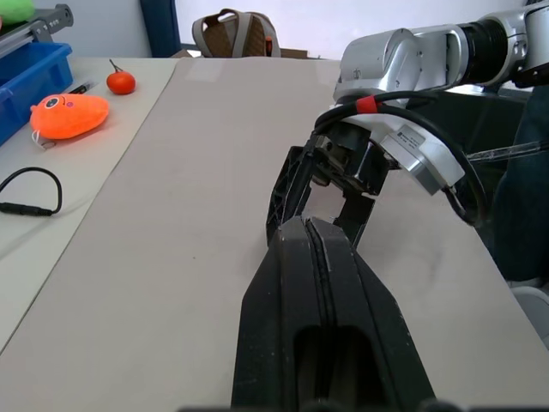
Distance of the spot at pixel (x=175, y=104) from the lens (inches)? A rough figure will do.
~20 in.
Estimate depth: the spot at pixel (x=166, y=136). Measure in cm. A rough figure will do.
~45 cm.
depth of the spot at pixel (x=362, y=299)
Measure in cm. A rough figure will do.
~6 cm.
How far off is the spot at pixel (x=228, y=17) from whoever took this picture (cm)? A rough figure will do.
~121 cm.
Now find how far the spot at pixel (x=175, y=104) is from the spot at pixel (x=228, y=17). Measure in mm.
~882 mm.
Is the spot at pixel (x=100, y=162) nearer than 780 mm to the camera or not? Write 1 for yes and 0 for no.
1
